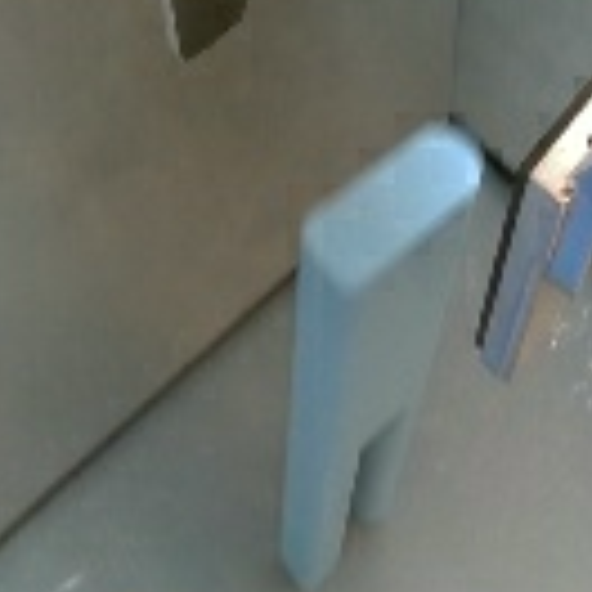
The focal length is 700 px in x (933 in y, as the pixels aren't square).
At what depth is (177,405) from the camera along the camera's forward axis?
1.044 ft

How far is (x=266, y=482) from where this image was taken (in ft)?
1.00

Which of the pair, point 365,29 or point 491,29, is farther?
point 491,29

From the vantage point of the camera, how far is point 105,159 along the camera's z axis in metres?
0.29

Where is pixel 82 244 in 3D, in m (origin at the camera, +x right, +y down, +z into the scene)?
(-0.088, -0.016, 0.291)

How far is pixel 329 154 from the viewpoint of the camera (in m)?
0.36

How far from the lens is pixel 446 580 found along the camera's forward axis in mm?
287

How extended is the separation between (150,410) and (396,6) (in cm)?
20.6

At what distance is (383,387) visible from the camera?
211mm

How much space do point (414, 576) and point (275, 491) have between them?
6.4 centimetres

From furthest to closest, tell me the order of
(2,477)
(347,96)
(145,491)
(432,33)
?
(432,33), (347,96), (145,491), (2,477)

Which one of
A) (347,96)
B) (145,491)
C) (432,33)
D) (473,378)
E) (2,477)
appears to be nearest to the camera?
(2,477)

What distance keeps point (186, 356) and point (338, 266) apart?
0.17 m

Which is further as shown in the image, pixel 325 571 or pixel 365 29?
pixel 365 29

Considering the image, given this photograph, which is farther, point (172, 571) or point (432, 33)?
point (432, 33)

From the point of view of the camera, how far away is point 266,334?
1.110 feet

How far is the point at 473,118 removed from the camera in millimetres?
397

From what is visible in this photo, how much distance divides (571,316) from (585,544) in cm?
9.3

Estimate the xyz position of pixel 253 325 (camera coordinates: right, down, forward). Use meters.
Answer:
(-0.020, 0.011, 0.340)

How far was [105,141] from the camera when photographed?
0.964 feet

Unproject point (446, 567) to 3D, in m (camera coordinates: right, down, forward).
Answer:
(0.063, 0.085, 0.289)

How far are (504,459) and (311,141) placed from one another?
0.483 ft
